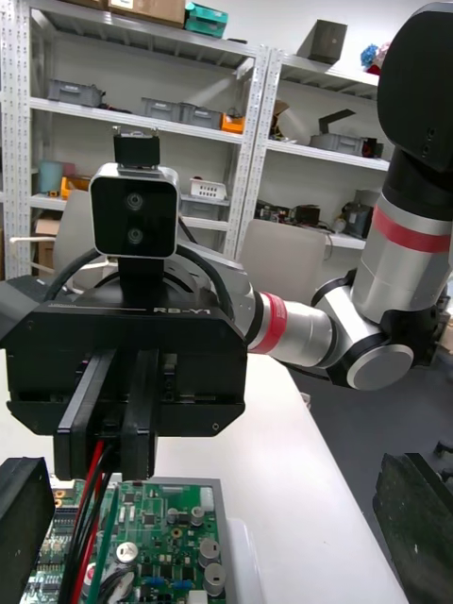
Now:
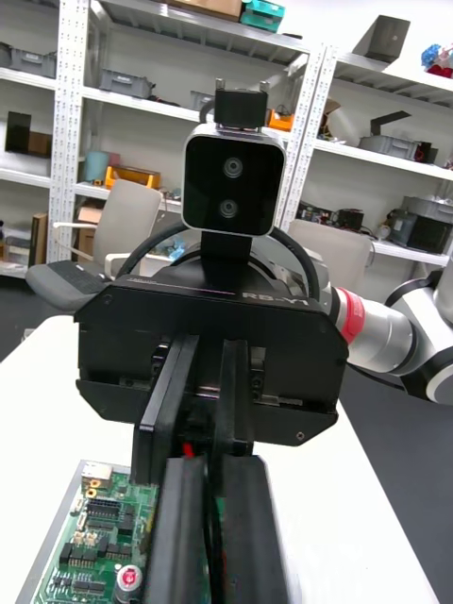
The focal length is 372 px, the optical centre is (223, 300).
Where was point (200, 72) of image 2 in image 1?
[150, 78]
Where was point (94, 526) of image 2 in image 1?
[61, 532]
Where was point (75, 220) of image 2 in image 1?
[32, 233]
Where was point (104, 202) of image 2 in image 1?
[61, 213]
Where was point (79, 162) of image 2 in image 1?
[32, 174]
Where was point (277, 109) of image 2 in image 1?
[229, 112]
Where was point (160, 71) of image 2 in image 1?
[109, 78]
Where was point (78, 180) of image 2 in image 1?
[33, 193]
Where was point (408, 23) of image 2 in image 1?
[345, 26]
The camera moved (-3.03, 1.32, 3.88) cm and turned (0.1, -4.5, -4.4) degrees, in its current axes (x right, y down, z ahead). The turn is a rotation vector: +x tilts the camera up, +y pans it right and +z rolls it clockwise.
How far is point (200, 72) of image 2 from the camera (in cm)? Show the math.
In image 1: (150, 78)
Lens distortion: small
Without the rotation = (150, 78) rotated by (-0.1, 4.5, 4.4) degrees = (197, 77)
Shift in y = 77 - 72 = 5 px, too small to triangulate
Depth by eye: about 252.6 cm
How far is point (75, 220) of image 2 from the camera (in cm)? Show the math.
In image 1: (32, 233)
Lens distortion: small
Without the rotation = (32, 233) rotated by (-0.1, 4.5, 4.4) degrees = (73, 223)
Shift in y = 223 - 220 = 3 px, too small to triangulate
Depth by eye: about 242.0 cm
